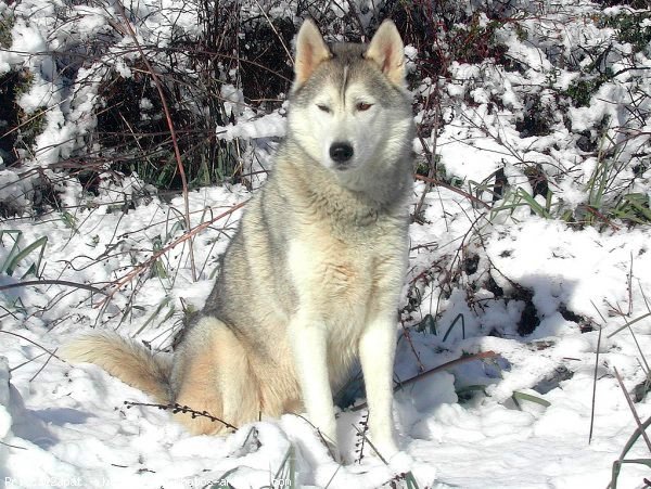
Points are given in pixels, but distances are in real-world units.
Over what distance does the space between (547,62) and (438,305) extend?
3.16m

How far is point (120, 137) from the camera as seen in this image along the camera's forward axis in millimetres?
6938

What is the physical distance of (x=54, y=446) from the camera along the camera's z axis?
2.77 metres

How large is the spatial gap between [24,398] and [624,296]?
3428 mm

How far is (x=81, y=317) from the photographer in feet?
15.9

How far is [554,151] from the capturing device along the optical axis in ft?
20.1

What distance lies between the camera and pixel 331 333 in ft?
11.1

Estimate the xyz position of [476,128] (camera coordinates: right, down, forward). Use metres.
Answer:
(1.24, -0.95, 6.20)

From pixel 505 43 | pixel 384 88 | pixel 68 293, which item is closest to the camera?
pixel 384 88

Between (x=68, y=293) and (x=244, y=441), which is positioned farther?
(x=68, y=293)

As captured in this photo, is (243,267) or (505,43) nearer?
(243,267)

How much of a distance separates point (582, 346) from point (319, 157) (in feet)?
5.95

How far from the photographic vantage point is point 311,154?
11.2 ft

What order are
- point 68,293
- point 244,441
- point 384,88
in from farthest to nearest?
point 68,293 > point 384,88 > point 244,441

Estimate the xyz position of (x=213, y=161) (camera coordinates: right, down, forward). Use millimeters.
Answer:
(-1031, -767, 6918)

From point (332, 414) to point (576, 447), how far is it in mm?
1031

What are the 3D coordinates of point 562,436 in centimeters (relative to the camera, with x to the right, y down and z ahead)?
(105, 85, 332)

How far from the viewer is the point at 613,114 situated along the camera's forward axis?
6.43 metres

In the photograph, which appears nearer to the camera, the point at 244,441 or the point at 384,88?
the point at 244,441

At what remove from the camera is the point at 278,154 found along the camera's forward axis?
3.69 metres

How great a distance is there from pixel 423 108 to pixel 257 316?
353 centimetres

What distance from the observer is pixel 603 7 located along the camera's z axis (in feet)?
25.2

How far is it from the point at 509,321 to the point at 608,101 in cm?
256
